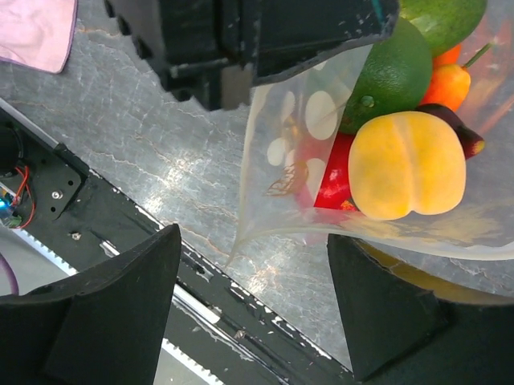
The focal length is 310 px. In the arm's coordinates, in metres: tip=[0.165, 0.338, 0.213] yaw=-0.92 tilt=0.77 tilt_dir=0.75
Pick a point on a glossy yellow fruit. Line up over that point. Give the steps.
Glossy yellow fruit: pixel (405, 160)
Where the gripper would land: (272, 187)
Error right in the picture ≈ 0.076 m
Error up in the picture ≈ 0.032 m
Picture right, in the arm's axes = (cos(yaw), sin(yaw)) = (cos(-0.92), sin(-0.92)) = (0.606, -0.796)
Picture up, in the arm's axes = (-sin(yaw), cos(yaw)) = (0.796, 0.606)
Move = error right · picture right + error up · picture up = 0.076 · (0.606, -0.796) + 0.032 · (0.796, 0.606) = (0.072, -0.041) m
Goal = tip + move = (0.165, 0.338) + (0.072, -0.041) = (0.237, 0.297) m
Length of the move = √(0.072² + (-0.041)²) = 0.083 m
Lined up already (within 0.02 m)? 0.083 ≥ 0.02, so no
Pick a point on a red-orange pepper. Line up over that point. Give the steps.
Red-orange pepper: pixel (448, 88)
Where the gripper would land: (272, 187)
Error right in the picture ≈ 0.135 m
Error up in the picture ≈ 0.085 m
Picture right, in the arm's axes = (cos(yaw), sin(yaw)) = (cos(-0.92), sin(-0.92)) = (0.606, -0.796)
Picture up, in the arm's axes = (-sin(yaw), cos(yaw)) = (0.796, 0.606)
Move = error right · picture right + error up · picture up = 0.135 · (0.606, -0.796) + 0.085 · (0.796, 0.606) = (0.149, -0.056) m
Goal = tip + move = (0.165, 0.338) + (0.149, -0.056) = (0.314, 0.282) m
Length of the move = √(0.149² + (-0.056)²) = 0.159 m
Lined up already (within 0.02 m)? 0.159 ≥ 0.02, so no
